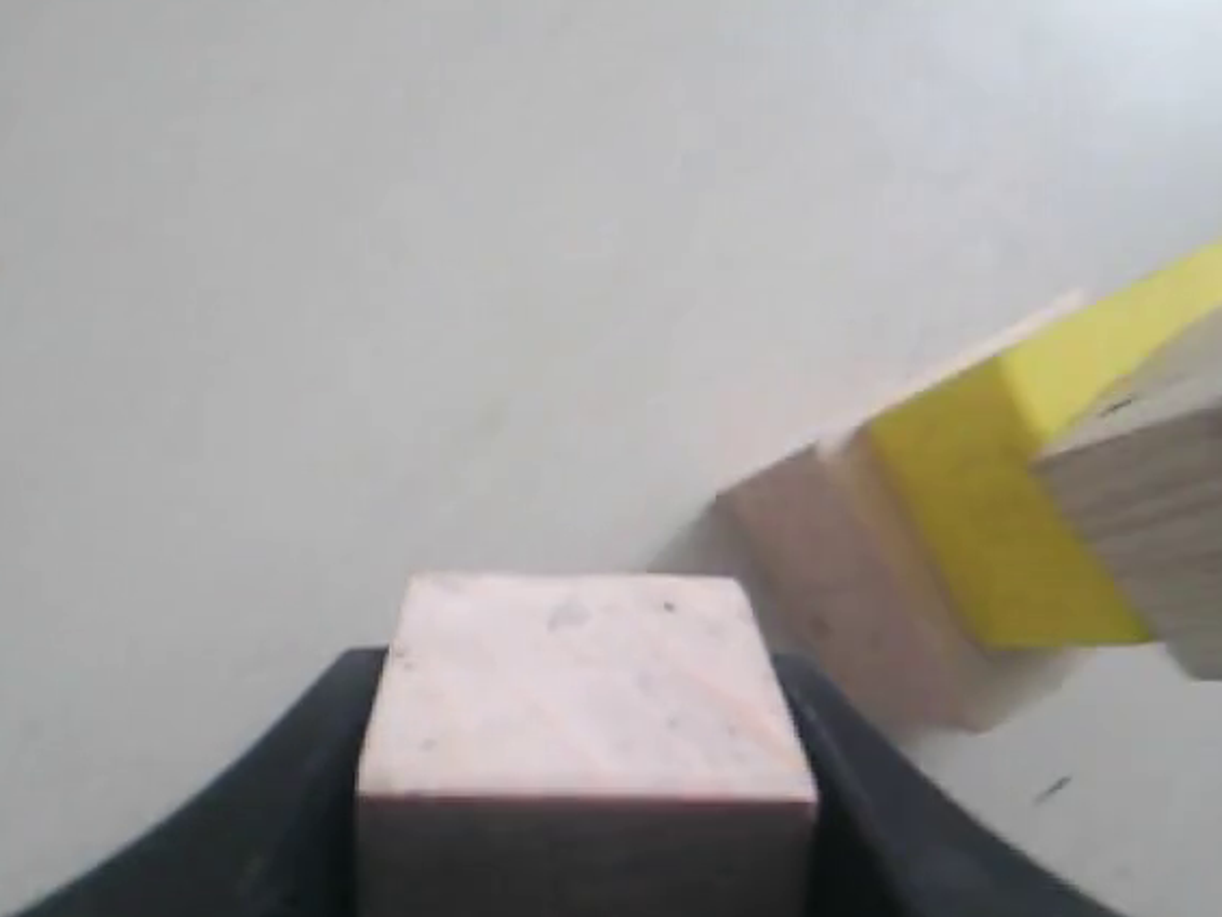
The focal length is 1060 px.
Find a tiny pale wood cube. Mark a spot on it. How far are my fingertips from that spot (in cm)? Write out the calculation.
Where the fingertips would meet: pixel (587, 731), depth ≈ 12.0 cm
Tiny pale wood cube: pixel (589, 799), depth ≈ 8.5 cm
Ahead = object depth − fingertip depth = 8.5 − 12.0 = -3.5 cm
Right of the fingertips ≈ 0.0 cm
Down from the fingertips ≈ -0.4 cm
Total distance = √(ahead² + right² + down²) = √((-3.5)² + 0.0² + (-0.4)²) = 3.5 cm
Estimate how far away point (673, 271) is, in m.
0.344
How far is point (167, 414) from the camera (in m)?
0.310
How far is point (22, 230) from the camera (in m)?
0.311
